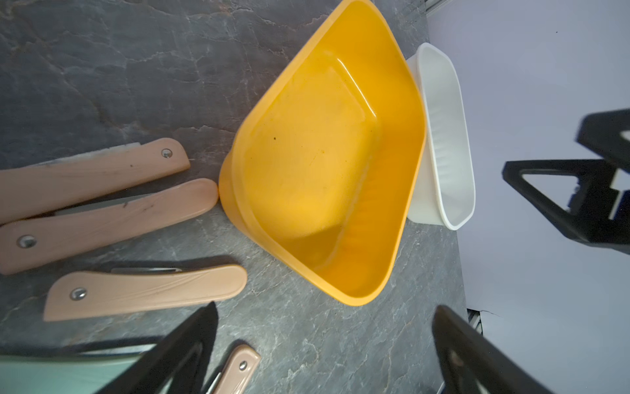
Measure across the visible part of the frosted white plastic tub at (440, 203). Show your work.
Real size ≈ 24.1 cm
Opposite edges: (440, 50), (441, 225)
Apparent size = √((441 - 440)² + (225 - 50)²) = 175 px
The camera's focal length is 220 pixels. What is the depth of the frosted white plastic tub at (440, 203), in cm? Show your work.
Distance = focal length · real size / apparent size = 220 · 24.1 / 175 = 30.3 cm
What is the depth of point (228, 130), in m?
0.180
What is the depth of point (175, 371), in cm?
7.1
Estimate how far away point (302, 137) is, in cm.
22.4
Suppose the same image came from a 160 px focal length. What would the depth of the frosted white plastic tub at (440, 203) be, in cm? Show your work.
Distance = focal length · real size / apparent size = 160 · 24.1 / 175 = 22.0 cm
